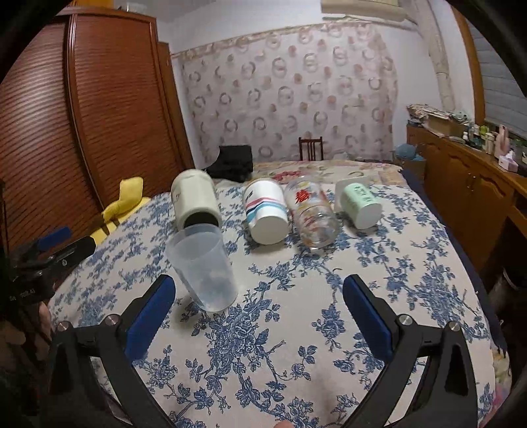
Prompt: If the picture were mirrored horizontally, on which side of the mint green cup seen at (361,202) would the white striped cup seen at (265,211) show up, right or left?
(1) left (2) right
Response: 2

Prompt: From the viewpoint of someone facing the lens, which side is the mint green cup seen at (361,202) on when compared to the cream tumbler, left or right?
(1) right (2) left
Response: 2

